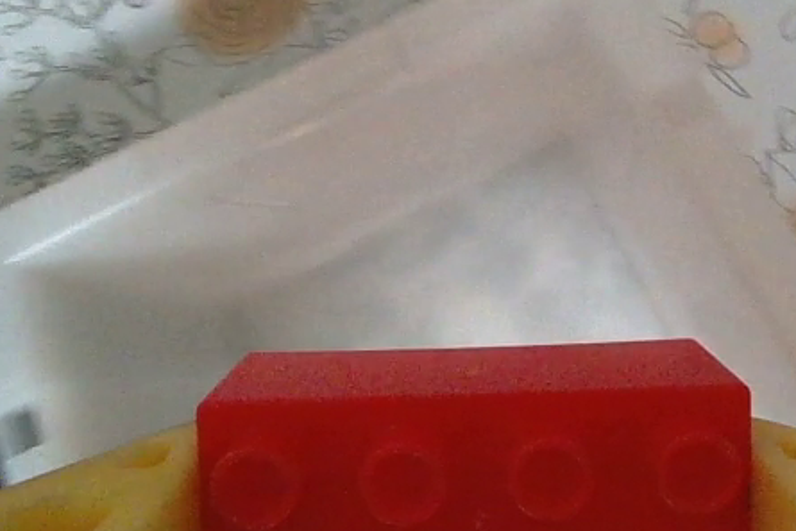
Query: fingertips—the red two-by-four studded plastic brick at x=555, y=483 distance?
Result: From the end effector fingertips to the red two-by-four studded plastic brick at x=555, y=483 it is 2.4 cm.
